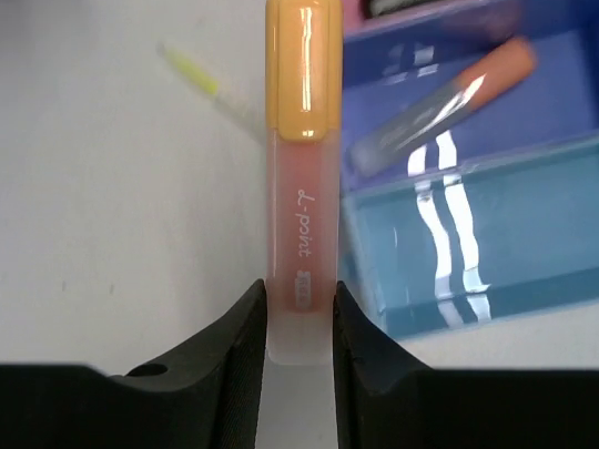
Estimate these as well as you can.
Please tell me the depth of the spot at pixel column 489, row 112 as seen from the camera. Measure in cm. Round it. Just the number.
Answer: 26
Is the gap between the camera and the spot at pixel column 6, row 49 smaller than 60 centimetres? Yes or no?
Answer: yes
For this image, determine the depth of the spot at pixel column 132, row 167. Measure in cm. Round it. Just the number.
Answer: 29
